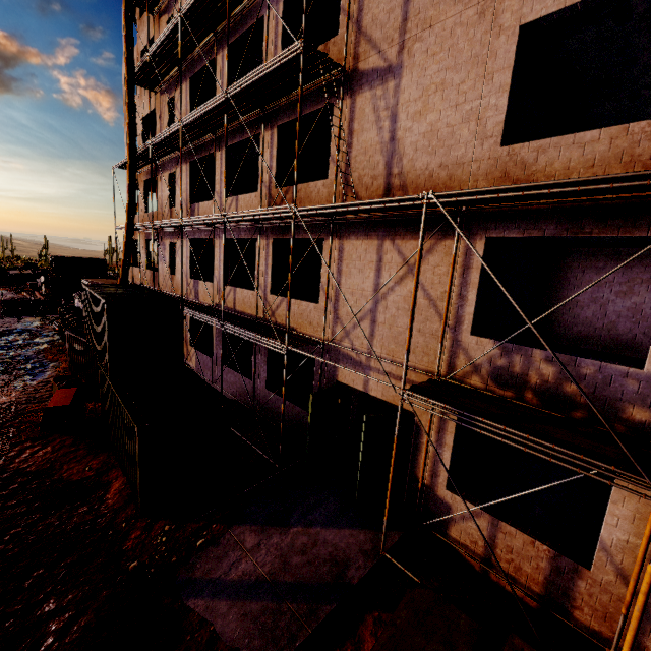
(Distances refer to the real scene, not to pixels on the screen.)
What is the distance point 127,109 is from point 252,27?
27.1ft

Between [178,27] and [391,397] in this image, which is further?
[178,27]

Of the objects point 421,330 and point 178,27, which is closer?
point 421,330

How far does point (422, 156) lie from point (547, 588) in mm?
9942

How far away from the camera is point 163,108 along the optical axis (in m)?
19.5

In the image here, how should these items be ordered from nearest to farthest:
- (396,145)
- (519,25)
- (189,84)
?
1. (519,25)
2. (396,145)
3. (189,84)

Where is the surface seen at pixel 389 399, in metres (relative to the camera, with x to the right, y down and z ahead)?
(1.81, 2.10, 9.27)

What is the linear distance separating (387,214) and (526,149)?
3.22 metres

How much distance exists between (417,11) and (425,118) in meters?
2.54

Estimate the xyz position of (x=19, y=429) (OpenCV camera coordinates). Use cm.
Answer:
(-1131, 386, 1205)

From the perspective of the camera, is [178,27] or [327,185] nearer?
[327,185]

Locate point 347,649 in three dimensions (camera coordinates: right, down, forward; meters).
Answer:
(0.40, 5.93, 5.95)

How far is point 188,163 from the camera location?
57.5 ft

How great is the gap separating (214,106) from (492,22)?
9.13 metres

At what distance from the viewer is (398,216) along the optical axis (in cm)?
861

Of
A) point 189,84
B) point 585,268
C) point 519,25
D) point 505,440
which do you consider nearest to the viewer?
point 505,440

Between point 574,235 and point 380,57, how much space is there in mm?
6791

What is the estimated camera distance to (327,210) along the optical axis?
8.04 m

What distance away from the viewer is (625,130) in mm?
5418

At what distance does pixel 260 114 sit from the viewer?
479 inches

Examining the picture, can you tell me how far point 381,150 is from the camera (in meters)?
8.81

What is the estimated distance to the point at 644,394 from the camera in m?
5.49

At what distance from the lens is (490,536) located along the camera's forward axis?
7.50 m
